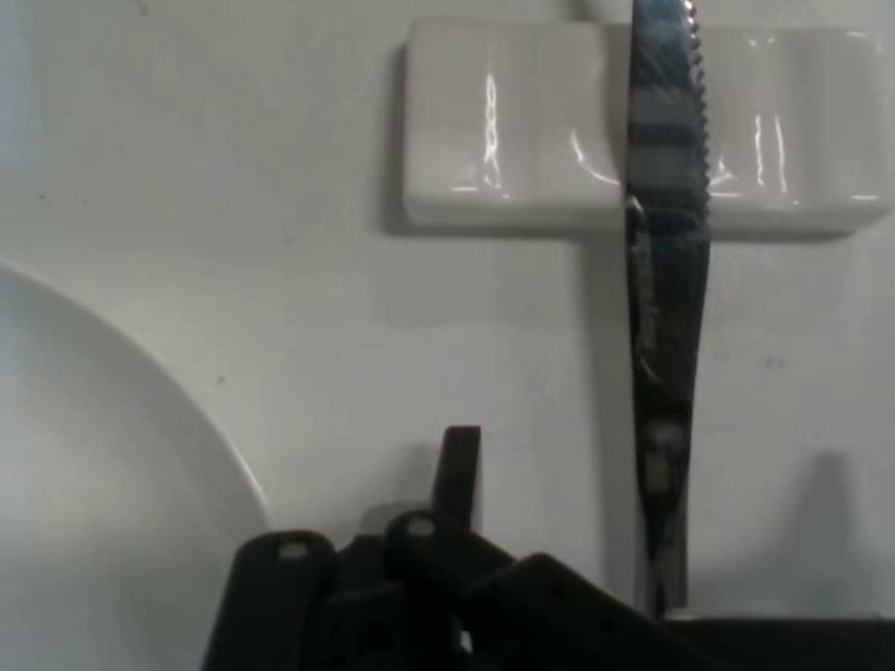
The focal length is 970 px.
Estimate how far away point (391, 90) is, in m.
0.221
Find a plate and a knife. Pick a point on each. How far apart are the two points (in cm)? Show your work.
Plate: pixel (130, 505), depth ≈ 19.8 cm
Knife: pixel (666, 157), depth ≈ 20.0 cm
Difference across the image ≈ 13.0 cm
Depth difference = 20.0 - 19.8 = 0.2 cm
Total distance = √(difference across the image² + depth difference²) = √(13.0² + 0.2²) = 13.0 cm
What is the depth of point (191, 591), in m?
0.194
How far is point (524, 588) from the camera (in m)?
0.111
